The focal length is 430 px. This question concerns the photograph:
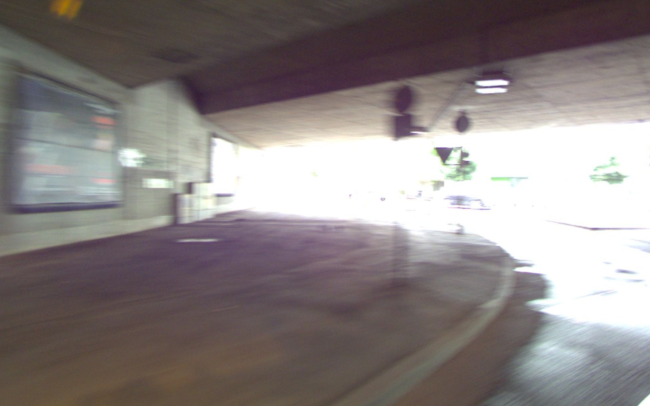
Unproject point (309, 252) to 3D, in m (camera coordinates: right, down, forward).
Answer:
(-0.35, 1.01, 9.28)

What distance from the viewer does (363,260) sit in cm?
829

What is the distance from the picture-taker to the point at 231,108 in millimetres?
16781

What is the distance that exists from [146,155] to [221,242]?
4.95 m

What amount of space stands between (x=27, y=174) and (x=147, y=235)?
3.85 metres

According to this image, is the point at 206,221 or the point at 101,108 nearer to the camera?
the point at 101,108

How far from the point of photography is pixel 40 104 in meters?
8.69

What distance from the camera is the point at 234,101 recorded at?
1655 cm

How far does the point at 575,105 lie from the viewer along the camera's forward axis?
1520 centimetres

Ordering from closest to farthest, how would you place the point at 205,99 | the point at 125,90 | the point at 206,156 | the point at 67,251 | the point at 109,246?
the point at 67,251 → the point at 109,246 → the point at 125,90 → the point at 205,99 → the point at 206,156

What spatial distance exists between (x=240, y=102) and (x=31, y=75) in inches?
333

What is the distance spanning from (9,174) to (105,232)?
3518 millimetres

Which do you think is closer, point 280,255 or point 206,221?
point 280,255

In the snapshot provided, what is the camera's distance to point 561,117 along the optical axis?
56.0 feet

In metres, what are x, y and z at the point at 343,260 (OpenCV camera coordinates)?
(0.34, 1.05, 8.29)

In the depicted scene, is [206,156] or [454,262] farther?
[206,156]

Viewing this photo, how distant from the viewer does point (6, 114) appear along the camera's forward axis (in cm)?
791

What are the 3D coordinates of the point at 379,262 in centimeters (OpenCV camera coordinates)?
(100, 106, 820)

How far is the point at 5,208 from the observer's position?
793cm

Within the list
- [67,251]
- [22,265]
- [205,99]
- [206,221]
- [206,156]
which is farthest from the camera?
[206,156]

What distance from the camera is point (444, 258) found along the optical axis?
29.9 ft

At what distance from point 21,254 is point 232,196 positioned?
15018 mm

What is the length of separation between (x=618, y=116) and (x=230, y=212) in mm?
16692
